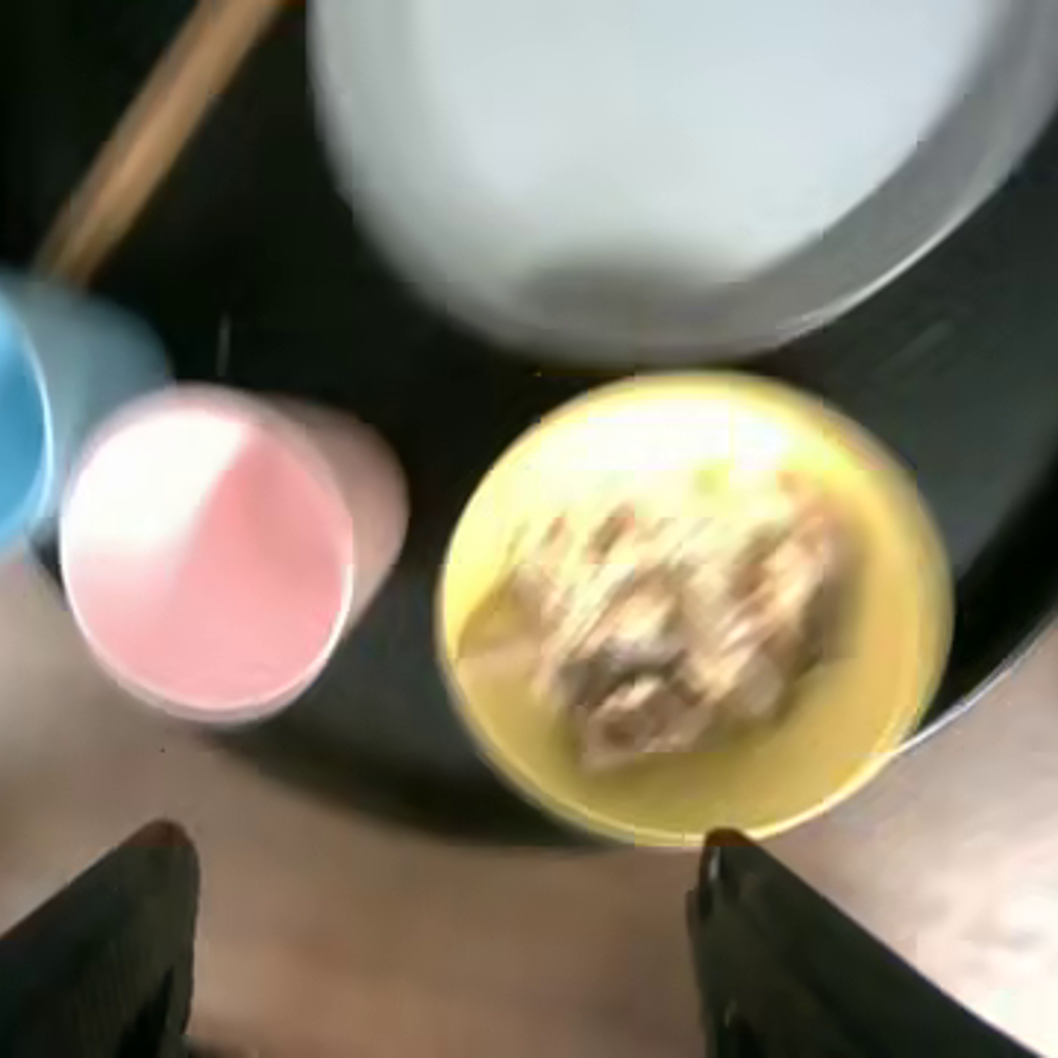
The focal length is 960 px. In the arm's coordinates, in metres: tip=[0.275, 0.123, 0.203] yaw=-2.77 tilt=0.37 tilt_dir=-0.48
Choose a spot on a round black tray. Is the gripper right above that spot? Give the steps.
Round black tray: pixel (1006, 365)
Where the gripper would land: (601, 549)
Gap right in the picture ≈ 0.106 m
Gap up in the picture ≈ 0.053 m
Picture right, in the arm's axes = (cos(yaw), sin(yaw)) = (cos(-2.77), sin(-2.77)) = (-0.932, -0.363)
Picture up, in the arm's axes = (-sin(yaw), cos(yaw)) = (0.363, -0.932)
Move = gap right × picture right + gap up × picture up = 0.106 × (-0.932, -0.363) + 0.053 × (0.363, -0.932) = (-0.080, -0.088) m
Target = tip + move = (0.275, 0.123) + (-0.080, -0.088) = (0.195, 0.035) m
Distance to move = √((-0.080)² + (-0.088)²) = 0.119 m
Lined up (within 0.02 m)? 0.119 ≥ 0.02, so no
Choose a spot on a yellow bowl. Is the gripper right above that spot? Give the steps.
Yellow bowl: pixel (665, 424)
Where the gripper would land: (601, 549)
Gap right in the picture ≈ 0.016 m
Gap up in the picture ≈ 0.037 m
Picture right, in the arm's axes = (cos(yaw), sin(yaw)) = (cos(-2.77), sin(-2.77)) = (-0.932, -0.363)
Picture up, in the arm's axes = (-sin(yaw), cos(yaw)) = (0.363, -0.932)
Move = gap right × picture right + gap up × picture up = 0.016 × (-0.932, -0.363) + 0.037 × (0.363, -0.932) = (-0.001, -0.040) m
Target = tip + move = (0.275, 0.123) + (-0.001, -0.040) = (0.274, 0.083) m
Distance to move = √((-0.001)² + (-0.040)²) = 0.040 m
Lined up (within 0.02 m)? 0.040 ≥ 0.02, so no
